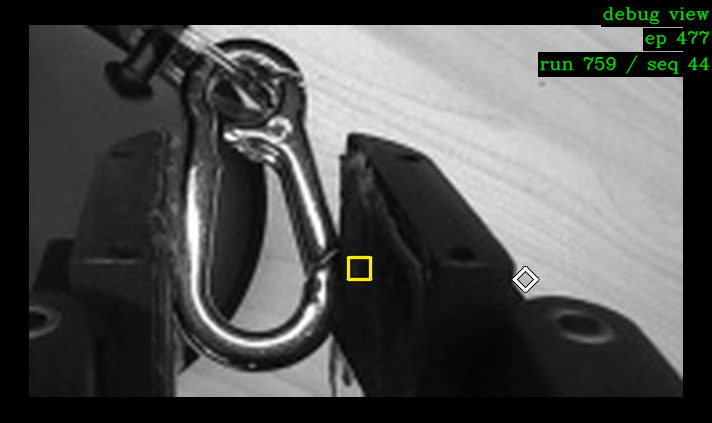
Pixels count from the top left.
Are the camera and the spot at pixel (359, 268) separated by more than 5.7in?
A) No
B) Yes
A)
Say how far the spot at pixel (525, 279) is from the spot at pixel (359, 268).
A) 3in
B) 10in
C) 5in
B)
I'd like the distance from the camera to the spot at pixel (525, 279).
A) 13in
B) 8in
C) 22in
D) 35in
A)
